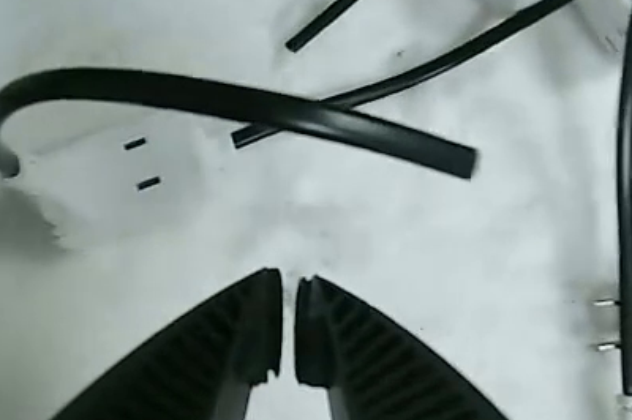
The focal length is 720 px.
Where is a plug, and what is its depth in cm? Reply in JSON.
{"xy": [117, 180], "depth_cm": 22.2}
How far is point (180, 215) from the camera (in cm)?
22.1
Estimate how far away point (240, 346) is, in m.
0.116
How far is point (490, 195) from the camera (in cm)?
22.2
